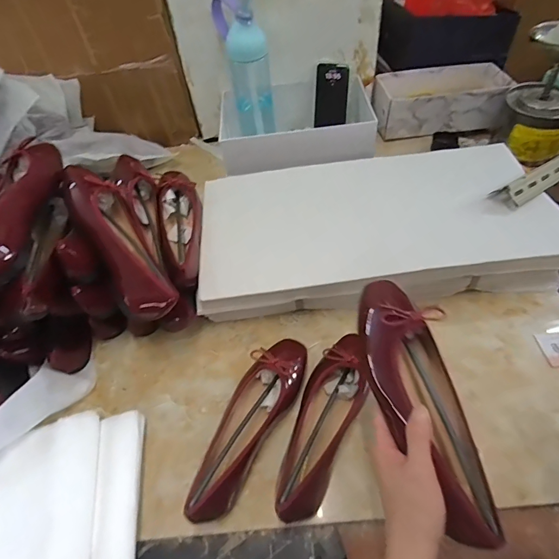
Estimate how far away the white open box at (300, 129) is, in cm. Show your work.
Opposite edges: (218, 136), (376, 116)
Physical size ≈ 33.3 cm
Apparent size = √((376 − 218)² + (136 − 116)²) = 159 px
Focal length ≈ 380 px
Depth = focal length × physical size / apparent size = 380 × 33.3 / 159 = 79.6 cm
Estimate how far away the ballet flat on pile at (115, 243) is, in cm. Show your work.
Opposite edges: (72, 165), (158, 319)
Physical size ≈ 23.8 cm
Apparent size = √((158 − 72)² + (319 − 165)²) = 176 px
Depth = focal length × physical size / apparent size = 380 × 23.8 / 176 = 51.4 cm
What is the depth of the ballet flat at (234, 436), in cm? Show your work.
Opposite edges: (290, 338), (206, 522)
Physical size ≈ 25.4 cm
Apparent size = √((290 − 206)² + (522 − 338)²) = 202 px
Depth = focal length × physical size / apparent size = 380 × 25.4 / 202 = 47.8 cm
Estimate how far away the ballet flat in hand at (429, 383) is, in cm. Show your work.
Opposite edges: (387, 280), (460, 543)
Physical size ≈ 25.6 cm
Apparent size = √((460 − 387)² + (543 − 280)²) = 273 px
Depth = focal length × physical size / apparent size = 380 × 25.6 / 273 = 35.6 cm
